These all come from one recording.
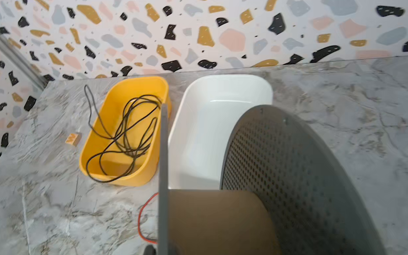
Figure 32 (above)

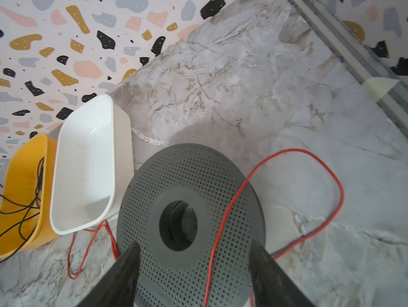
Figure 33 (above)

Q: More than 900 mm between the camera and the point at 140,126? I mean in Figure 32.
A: No.
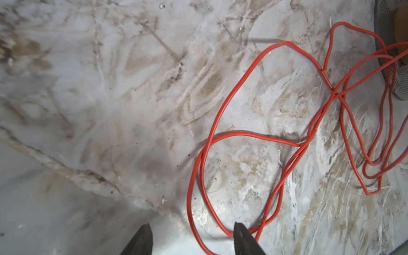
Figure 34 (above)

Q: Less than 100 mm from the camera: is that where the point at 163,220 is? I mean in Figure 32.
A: Yes.
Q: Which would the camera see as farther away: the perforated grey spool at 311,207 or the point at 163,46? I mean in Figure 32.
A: The point at 163,46.
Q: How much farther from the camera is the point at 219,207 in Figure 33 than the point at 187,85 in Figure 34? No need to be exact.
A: 74 mm.
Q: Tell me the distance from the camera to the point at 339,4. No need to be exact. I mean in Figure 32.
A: 455 mm.
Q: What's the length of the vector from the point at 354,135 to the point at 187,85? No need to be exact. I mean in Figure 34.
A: 239 mm.
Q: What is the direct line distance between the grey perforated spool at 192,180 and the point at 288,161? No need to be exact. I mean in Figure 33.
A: 138 mm.
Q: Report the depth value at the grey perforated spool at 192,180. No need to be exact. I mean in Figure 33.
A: 220 mm.
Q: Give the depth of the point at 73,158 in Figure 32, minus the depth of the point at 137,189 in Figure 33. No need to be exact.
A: 259 mm.
